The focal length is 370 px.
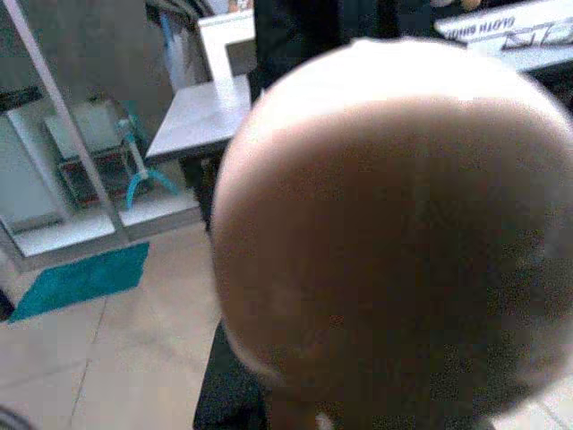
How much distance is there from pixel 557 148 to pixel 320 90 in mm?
35

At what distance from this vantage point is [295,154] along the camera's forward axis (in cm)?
5.8

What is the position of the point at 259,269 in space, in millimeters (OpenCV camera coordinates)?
(-5, 10, 66)

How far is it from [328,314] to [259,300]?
13 mm

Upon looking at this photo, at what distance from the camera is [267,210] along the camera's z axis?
0.061 meters

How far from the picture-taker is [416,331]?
6.0 cm

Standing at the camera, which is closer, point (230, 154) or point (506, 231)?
point (506, 231)

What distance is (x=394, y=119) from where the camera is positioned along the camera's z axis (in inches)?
2.05

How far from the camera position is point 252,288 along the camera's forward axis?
2.71 inches

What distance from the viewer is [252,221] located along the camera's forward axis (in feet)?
0.205

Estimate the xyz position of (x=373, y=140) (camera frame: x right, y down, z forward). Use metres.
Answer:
(0.013, -0.011, 0.054)

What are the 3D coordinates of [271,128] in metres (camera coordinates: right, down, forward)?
(-0.003, -0.015, 0.064)

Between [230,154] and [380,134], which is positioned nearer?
[380,134]

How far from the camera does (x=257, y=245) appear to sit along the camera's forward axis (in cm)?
6.4

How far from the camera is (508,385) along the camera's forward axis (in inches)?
2.55

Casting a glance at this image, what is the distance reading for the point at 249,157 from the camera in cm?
6.4

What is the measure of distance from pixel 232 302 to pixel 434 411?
0.043 meters
